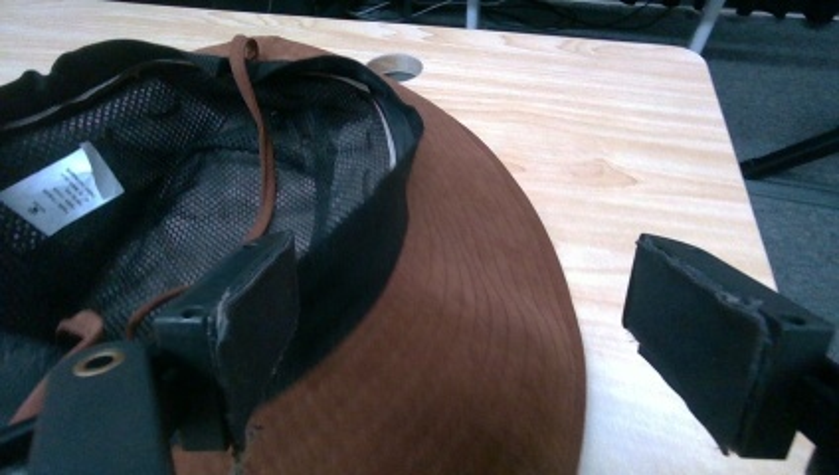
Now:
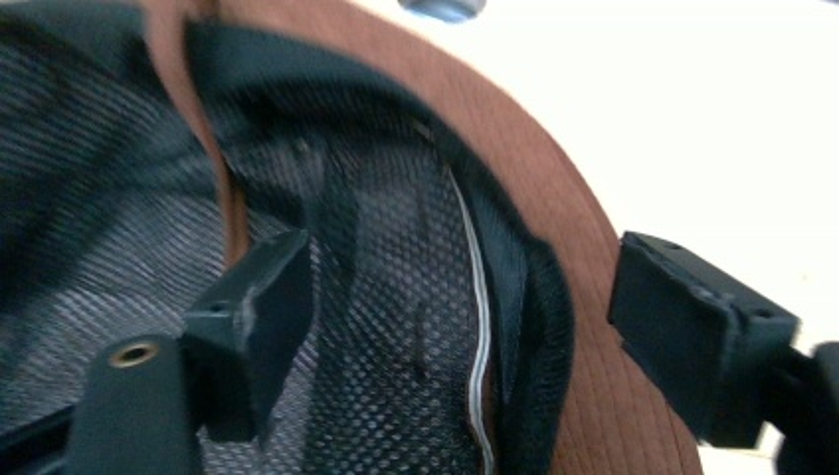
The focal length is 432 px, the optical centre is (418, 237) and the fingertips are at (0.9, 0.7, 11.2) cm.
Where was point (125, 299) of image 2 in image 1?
[200, 222]
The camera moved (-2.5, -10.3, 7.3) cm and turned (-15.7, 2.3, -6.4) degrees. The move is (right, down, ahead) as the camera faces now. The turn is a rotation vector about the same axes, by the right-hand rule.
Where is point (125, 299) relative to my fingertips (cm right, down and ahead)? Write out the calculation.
Match in image 1: (200, 222)
Lens distortion: small
With the camera's turn undone = (200, 222) rotated by (15.7, -2.3, 6.4) degrees = (174, 70)
Parallax in y = 70 − 299 = -229 px
Pixels from centre = 70 − 237 = -167 px
Depth = (focal length × move down − pixels from centre × move ahead) ÷ parallax = (432 × (-10.3) − (-167) × 7.3) ÷ (-229) = (-4449.6 − (-1219.1)) ÷ (-229) = -3230.5 ÷ (-229) = 14.1 cm
Right of the camera ≈ -9.7 cm
Down from the camera ≈ 2.1 cm
Offset = (right, down, depth) − fingertips = (-9.7, 2.1, 14.1) − (0.9, 0.7, 11.2) = (-10.6, 1.4, 2.9) cm
Between the fingers? no
